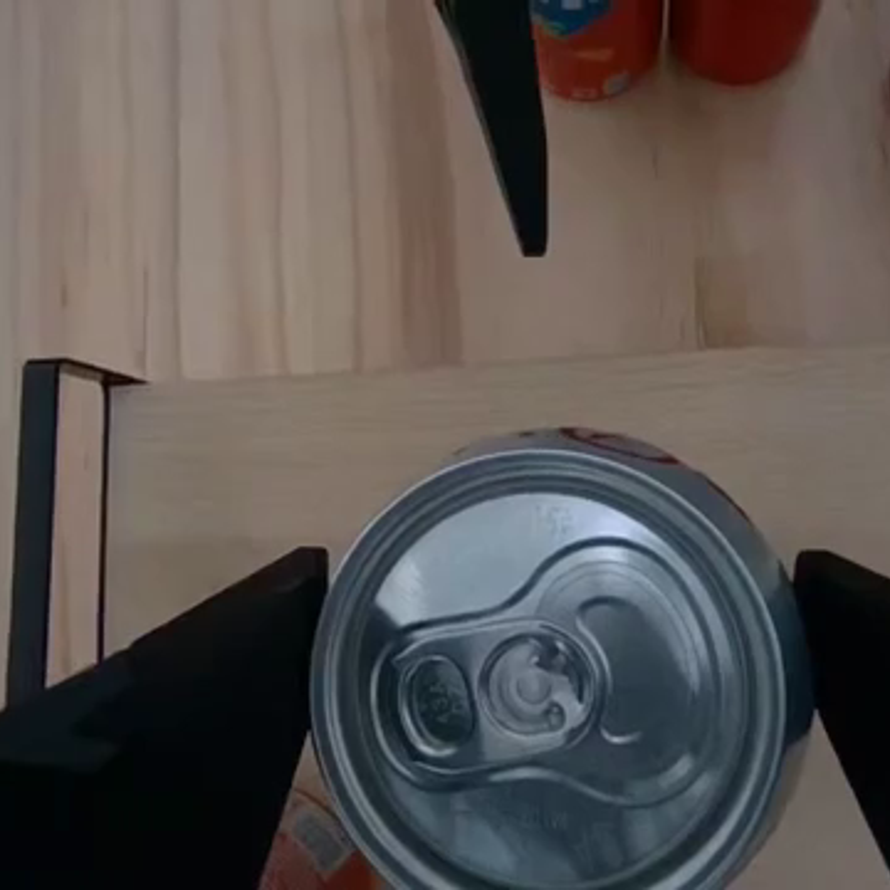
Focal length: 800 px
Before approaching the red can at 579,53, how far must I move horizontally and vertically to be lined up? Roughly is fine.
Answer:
right: 0.02 m, then up: 0.10 m
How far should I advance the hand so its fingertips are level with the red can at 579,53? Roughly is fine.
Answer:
0.27 m
